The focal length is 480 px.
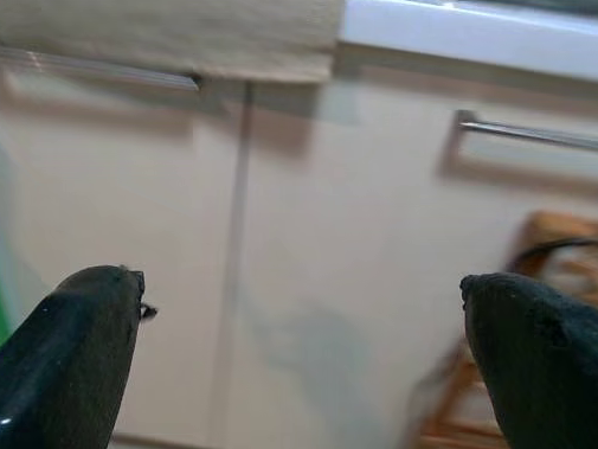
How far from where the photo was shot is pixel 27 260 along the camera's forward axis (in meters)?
0.58

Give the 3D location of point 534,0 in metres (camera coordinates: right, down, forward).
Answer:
(0.204, -0.194, 0.436)

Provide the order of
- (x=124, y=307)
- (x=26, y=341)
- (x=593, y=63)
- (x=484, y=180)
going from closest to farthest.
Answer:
(x=26, y=341) < (x=124, y=307) < (x=593, y=63) < (x=484, y=180)

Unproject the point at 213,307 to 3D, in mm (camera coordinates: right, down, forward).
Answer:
(-109, 105, 603)

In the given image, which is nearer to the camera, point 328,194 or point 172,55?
point 172,55

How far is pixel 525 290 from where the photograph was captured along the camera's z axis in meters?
0.09

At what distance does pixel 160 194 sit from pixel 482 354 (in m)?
0.46

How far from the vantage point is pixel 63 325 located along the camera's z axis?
66 mm

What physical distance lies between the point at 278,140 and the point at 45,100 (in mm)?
232

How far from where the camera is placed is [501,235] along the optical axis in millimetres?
507

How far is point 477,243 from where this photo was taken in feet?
1.69

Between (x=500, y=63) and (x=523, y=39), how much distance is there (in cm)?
2.3

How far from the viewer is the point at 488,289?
0.10 meters

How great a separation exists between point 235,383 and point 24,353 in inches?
26.25

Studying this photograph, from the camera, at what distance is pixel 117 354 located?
0.08 metres

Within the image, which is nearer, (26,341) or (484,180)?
(26,341)

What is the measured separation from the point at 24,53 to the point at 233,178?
0.729 feet

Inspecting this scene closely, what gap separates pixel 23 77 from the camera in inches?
17.37

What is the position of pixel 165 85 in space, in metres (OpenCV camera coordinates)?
(-0.124, -0.128, 0.439)

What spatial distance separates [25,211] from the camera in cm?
53.8

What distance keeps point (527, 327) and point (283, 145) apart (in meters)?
0.41

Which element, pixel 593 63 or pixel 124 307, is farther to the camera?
pixel 593 63

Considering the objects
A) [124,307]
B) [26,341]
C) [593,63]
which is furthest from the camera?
[593,63]
